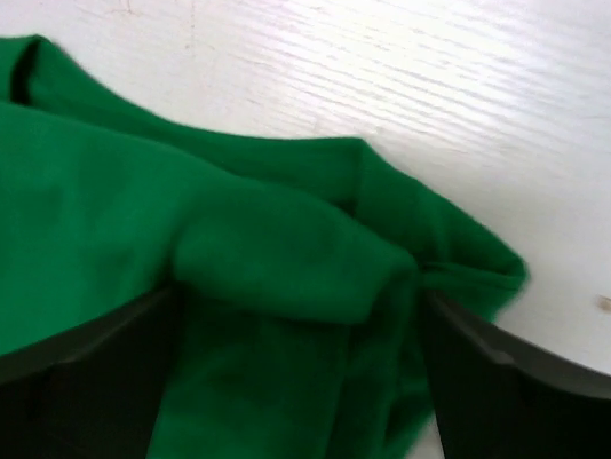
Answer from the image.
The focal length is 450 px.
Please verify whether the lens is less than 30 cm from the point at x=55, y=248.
Yes
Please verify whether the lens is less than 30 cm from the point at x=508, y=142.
Yes
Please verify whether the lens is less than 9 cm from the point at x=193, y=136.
No
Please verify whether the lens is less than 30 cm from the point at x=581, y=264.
Yes
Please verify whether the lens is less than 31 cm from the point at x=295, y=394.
Yes
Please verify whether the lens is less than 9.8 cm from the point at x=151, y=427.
No
